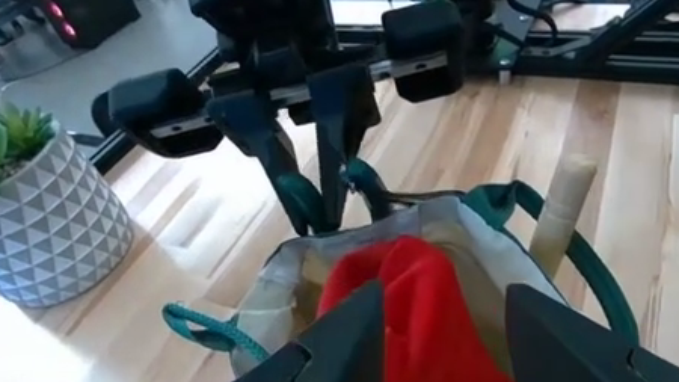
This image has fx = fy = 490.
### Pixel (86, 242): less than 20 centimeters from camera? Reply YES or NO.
NO.

